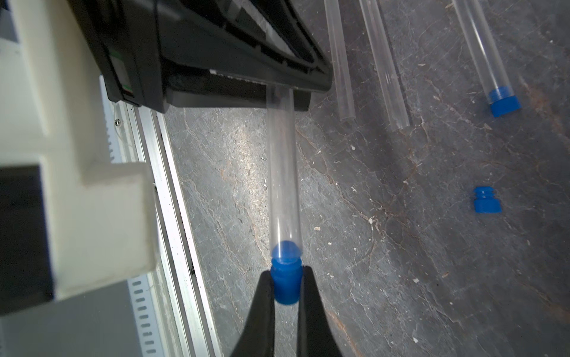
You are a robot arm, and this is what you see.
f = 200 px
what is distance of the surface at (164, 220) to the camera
About 27.5 centimetres from the camera.
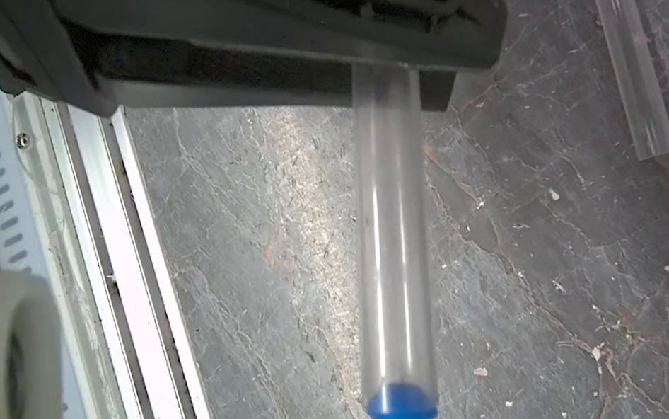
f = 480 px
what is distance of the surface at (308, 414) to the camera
About 26.3 centimetres from the camera.
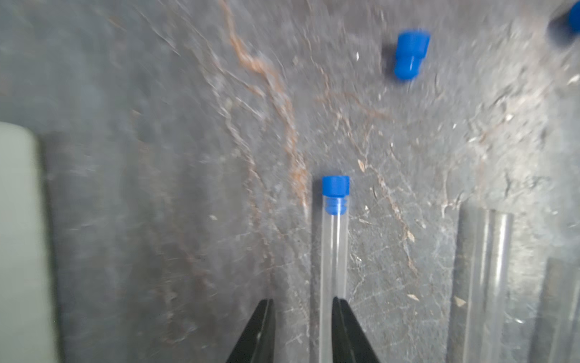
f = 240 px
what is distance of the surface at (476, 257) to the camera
About 12.6 centimetres from the camera.
